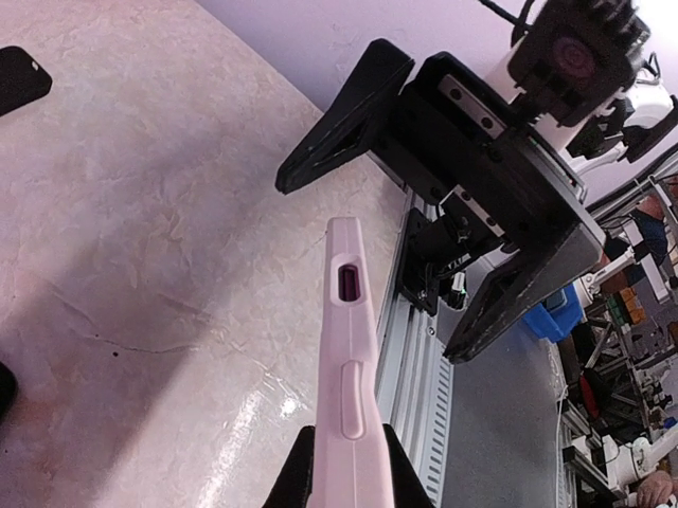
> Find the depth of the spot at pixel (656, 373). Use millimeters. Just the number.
2267
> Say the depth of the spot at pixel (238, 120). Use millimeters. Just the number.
407
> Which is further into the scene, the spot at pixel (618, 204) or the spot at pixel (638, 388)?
spot at pixel (638, 388)
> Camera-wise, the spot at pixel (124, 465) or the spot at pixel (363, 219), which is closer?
spot at pixel (124, 465)
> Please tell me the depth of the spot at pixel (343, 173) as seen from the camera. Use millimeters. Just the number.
513
